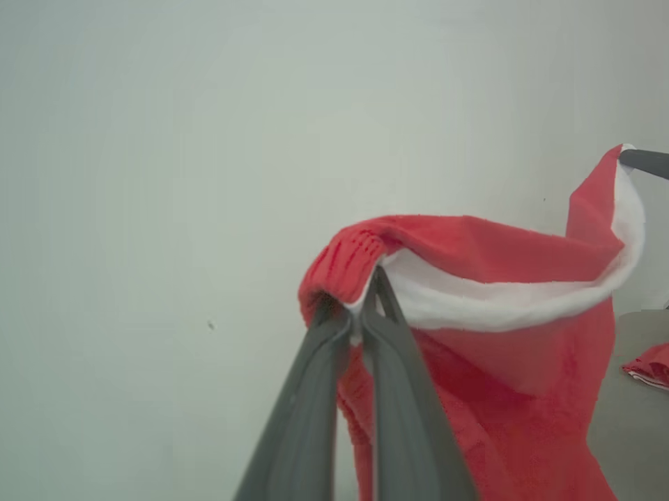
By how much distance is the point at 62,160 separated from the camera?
0.312 metres

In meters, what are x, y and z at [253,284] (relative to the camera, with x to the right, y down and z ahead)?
(-0.095, 0.041, 0.404)

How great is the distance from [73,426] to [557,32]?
2.983 ft

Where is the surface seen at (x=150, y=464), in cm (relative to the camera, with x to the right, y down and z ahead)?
(-20.4, 23.8, 36.7)

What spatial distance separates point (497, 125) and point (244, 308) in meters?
0.490

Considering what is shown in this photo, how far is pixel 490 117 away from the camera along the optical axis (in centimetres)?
54.5

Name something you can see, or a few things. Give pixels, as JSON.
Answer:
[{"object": "garment", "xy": [497, 251]}]

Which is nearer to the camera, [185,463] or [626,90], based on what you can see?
[185,463]

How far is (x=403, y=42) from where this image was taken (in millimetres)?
454

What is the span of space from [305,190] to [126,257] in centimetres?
20.5

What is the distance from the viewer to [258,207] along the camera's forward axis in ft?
1.302

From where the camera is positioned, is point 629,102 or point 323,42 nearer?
point 323,42

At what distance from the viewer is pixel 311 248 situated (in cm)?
43.3

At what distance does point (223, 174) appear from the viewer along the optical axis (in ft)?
1.233

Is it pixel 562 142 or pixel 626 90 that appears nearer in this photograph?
pixel 562 142

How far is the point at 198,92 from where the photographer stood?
0.355 meters

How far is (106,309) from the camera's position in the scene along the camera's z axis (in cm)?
33.9

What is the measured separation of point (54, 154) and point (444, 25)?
49.9 centimetres
